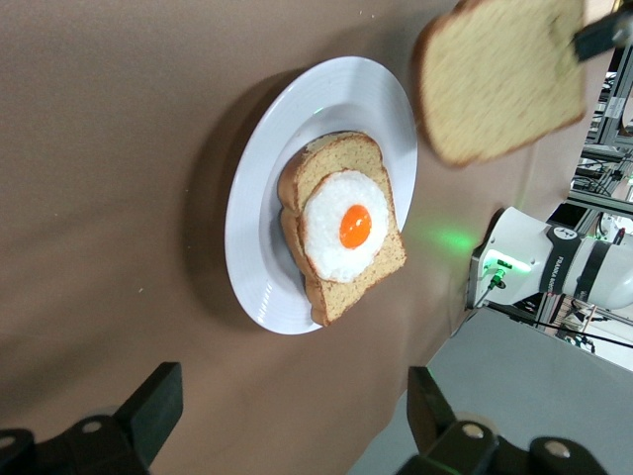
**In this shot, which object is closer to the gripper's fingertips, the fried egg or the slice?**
The fried egg.

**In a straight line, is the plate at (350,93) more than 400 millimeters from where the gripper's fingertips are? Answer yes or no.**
No.

